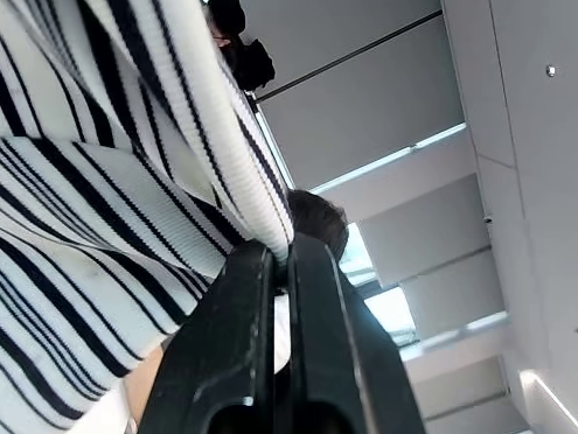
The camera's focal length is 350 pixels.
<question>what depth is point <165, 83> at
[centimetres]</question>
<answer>6.5 centimetres</answer>
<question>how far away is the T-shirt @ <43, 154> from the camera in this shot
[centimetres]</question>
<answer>11.2 centimetres</answer>
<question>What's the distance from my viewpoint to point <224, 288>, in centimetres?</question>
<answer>6.8 centimetres</answer>
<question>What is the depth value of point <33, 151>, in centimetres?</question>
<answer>11.3 centimetres</answer>
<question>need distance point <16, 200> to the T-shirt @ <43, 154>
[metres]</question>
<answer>0.020 metres</answer>
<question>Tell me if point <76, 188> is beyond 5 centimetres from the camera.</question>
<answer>yep</answer>
